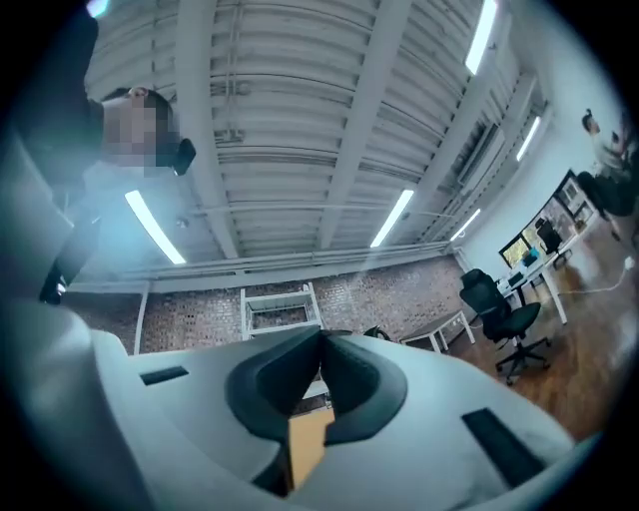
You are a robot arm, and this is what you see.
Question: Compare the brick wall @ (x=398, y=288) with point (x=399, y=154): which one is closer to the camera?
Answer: Point (x=399, y=154).

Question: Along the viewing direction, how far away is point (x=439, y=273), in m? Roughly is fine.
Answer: ~3.77 m.

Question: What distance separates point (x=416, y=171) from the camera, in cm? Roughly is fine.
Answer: ~212 cm.

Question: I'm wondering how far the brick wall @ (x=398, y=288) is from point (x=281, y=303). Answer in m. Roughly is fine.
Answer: ~2.60 m.

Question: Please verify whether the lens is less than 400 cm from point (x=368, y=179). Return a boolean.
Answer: True

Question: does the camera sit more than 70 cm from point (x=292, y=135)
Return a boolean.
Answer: True

